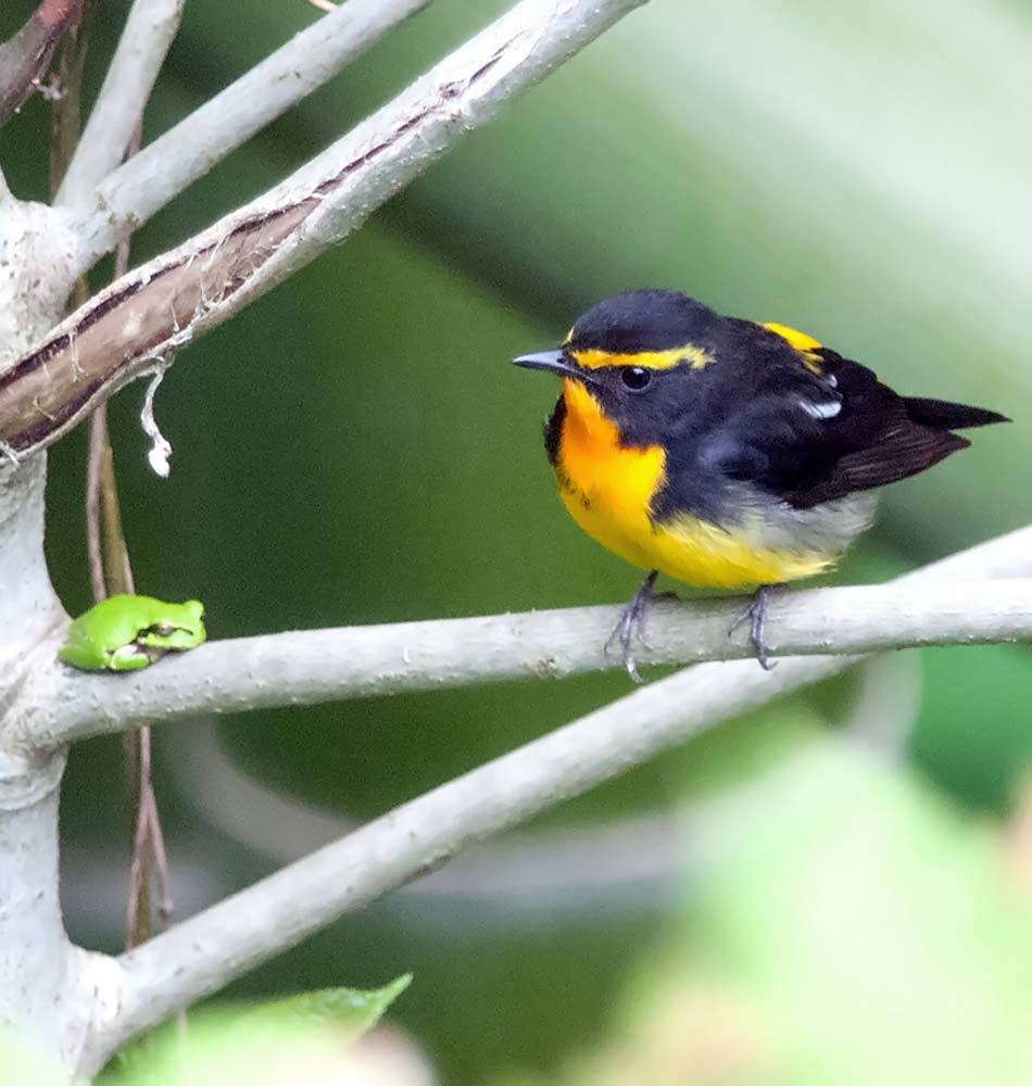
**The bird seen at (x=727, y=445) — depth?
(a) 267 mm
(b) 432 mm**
(b)

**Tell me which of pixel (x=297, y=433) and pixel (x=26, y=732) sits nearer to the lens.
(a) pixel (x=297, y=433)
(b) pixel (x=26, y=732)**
(b)

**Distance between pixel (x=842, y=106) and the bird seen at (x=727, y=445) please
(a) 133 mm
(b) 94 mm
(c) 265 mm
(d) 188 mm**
(b)

